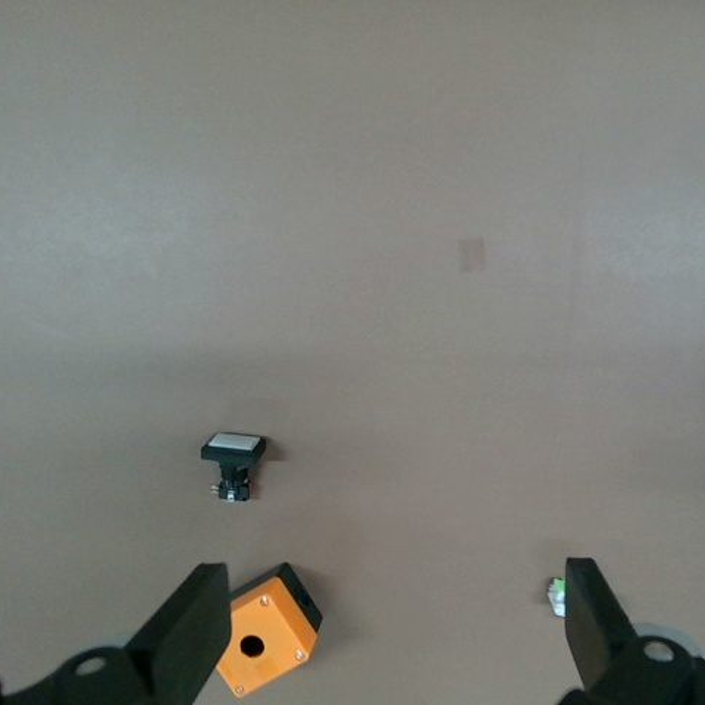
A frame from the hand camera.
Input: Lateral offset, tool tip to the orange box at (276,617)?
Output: 5 inches left to line up with the orange box at (276,617).
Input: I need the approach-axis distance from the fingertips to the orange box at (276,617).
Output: Estimated 12 inches.
